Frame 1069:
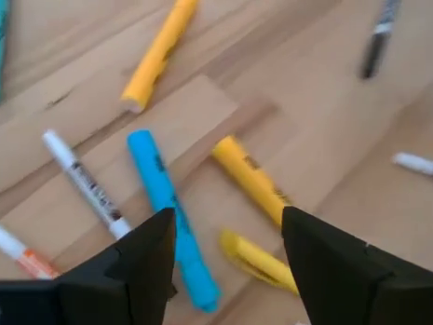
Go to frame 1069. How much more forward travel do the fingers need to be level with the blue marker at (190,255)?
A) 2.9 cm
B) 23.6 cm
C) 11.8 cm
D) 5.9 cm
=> D)
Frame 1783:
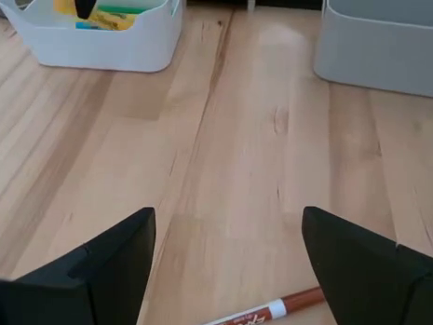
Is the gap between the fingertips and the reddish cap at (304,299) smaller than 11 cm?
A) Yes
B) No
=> B)
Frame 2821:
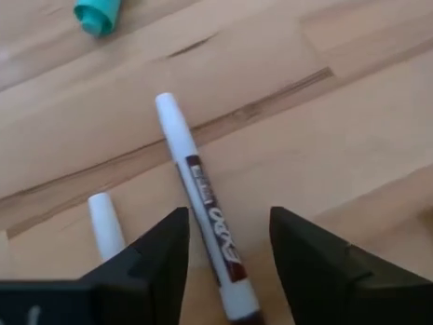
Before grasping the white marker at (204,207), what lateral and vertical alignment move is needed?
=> 1.0 cm left and 0.4 cm up
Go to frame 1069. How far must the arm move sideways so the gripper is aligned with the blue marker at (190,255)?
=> 1.9 cm left
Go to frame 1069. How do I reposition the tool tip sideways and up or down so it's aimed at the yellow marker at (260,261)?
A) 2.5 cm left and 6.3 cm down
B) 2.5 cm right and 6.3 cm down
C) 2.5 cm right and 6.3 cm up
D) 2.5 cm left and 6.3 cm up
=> B)
